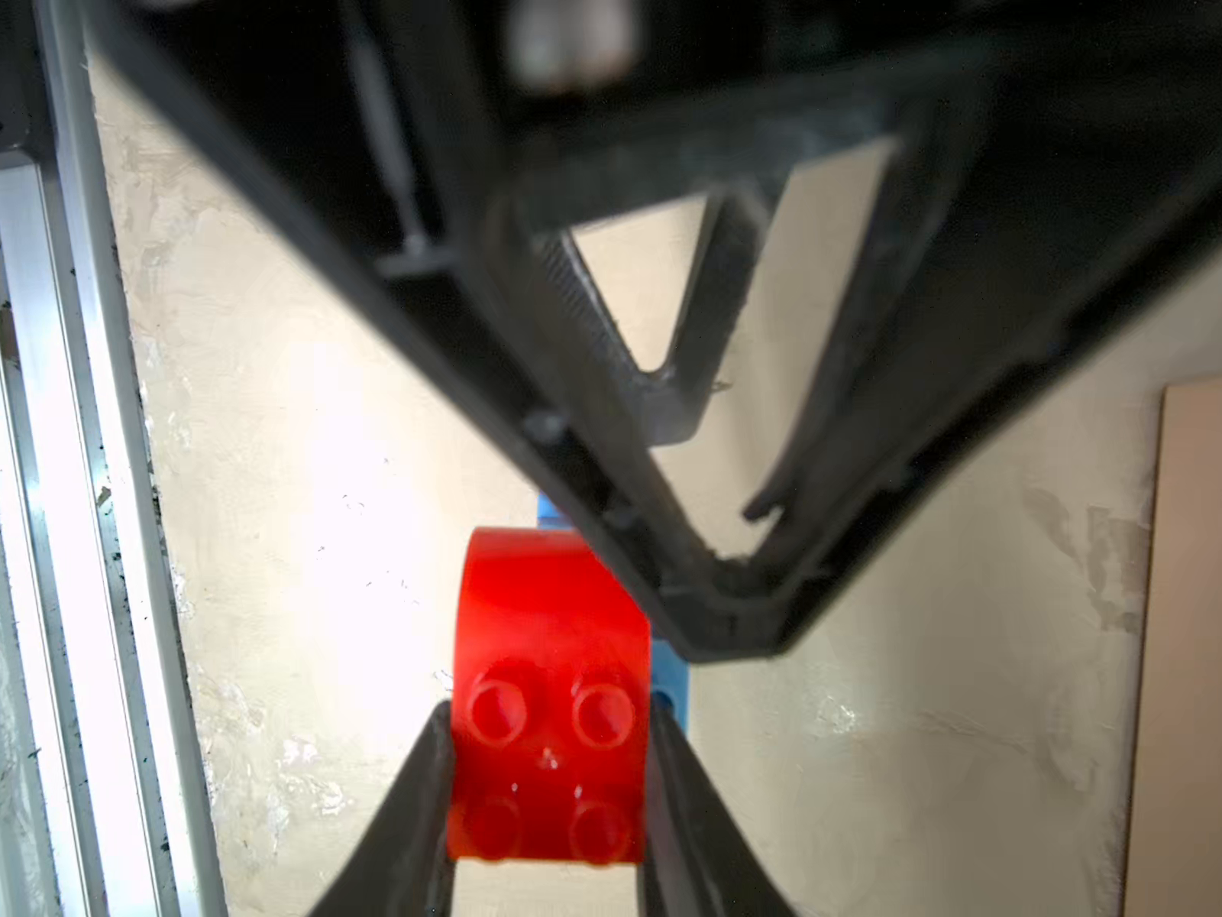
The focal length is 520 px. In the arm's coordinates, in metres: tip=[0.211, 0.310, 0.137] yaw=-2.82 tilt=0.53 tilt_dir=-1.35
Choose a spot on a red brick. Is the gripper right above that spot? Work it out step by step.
Red brick: at (540, 619)
Going straight down, the gripper lands at: (553, 748)
Gap right in the image ~ -0.004 m
Gap up in the image ~ 0.027 m
Image right, in the arm's axes = (cos(yaw), sin(yaw)) = (cos(-2.82), sin(-2.82)) = (-0.949, -0.316)
Image up, in the arm's axes = (-sin(yaw), cos(yaw)) = (0.316, -0.949)
Move = gap right * image right + gap up * image up = -0.004 * (-0.949, -0.316) + 0.027 * (0.316, -0.949) = (0.012, -0.024) m
New position = tip + move = (0.211, 0.310) + (0.012, -0.024) = (0.223, 0.286) m
Distance to move = sqrt(0.012**2 + (-0.024)**2) = 0.027 m
Lined up (within 0.02 m)? 0.027 >= 0.02, so no
